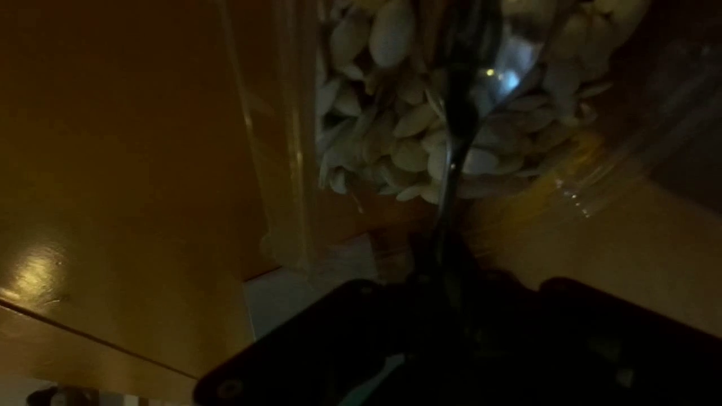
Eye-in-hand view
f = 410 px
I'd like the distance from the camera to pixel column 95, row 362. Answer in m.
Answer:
Roughly 0.393 m
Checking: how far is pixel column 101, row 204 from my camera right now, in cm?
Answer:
Roughly 18.9 cm
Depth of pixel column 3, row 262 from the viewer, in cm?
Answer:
Roughly 20.6 cm
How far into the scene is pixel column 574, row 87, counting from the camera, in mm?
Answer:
Roughly 136 mm
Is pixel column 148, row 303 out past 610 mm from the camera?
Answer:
No
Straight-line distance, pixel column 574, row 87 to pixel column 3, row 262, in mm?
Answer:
Roughly 267 mm
